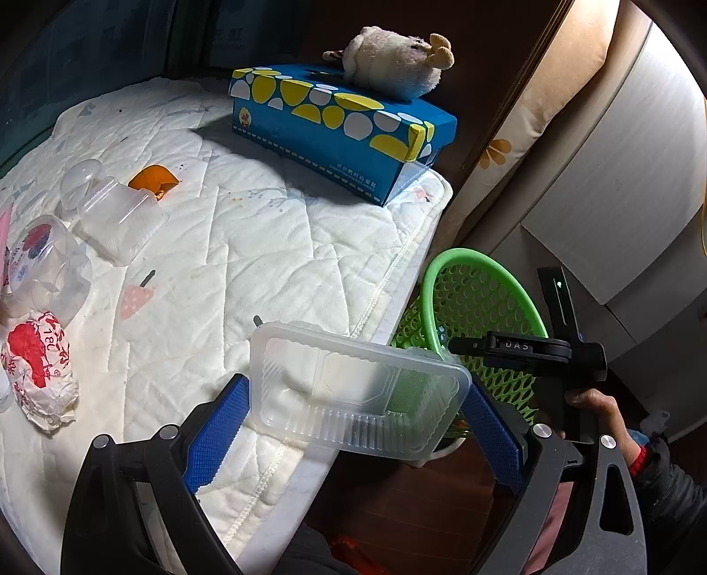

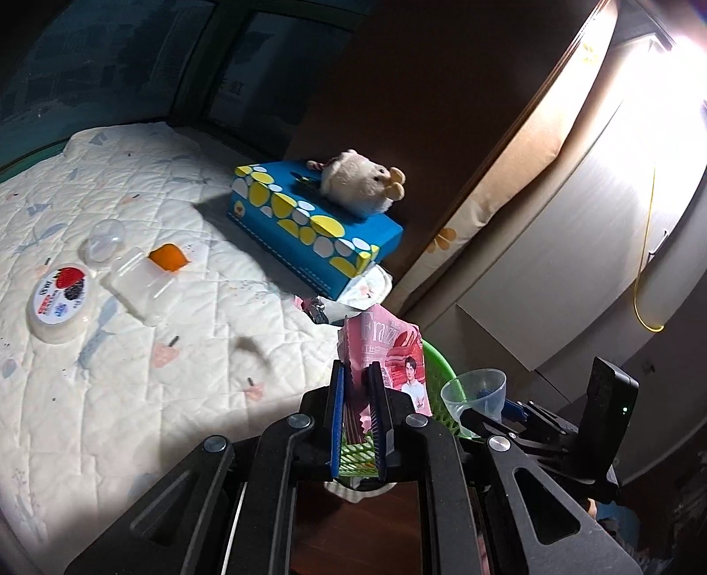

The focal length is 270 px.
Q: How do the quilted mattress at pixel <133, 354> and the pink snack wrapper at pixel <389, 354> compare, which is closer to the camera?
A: the pink snack wrapper
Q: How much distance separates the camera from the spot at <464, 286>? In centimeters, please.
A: about 72.8 cm
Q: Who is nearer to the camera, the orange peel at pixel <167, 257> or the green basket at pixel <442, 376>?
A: the orange peel
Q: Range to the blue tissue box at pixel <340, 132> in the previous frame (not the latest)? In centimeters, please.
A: about 20.1 cm
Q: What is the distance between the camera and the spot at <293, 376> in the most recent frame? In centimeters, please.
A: about 26.0 cm
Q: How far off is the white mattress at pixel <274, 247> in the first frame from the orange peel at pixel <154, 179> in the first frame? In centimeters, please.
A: about 13.0 cm
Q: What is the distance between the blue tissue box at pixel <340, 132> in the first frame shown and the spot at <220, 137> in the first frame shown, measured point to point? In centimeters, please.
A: about 16.3 cm
